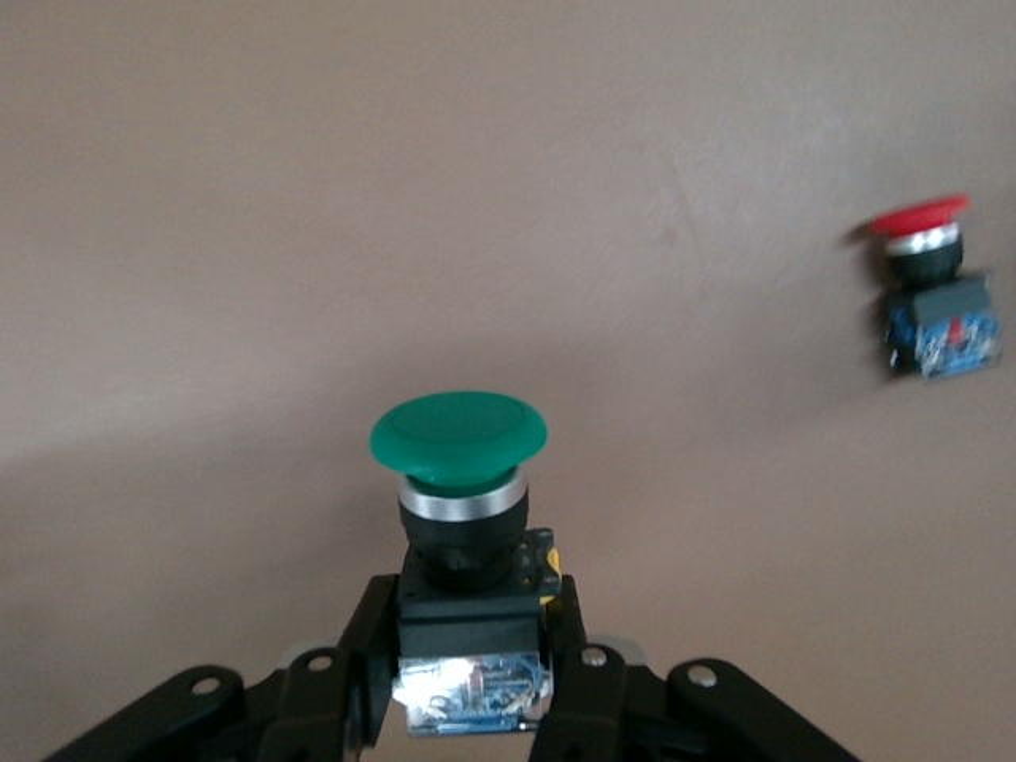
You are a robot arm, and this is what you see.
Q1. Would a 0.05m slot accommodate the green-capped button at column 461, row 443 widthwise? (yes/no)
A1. yes

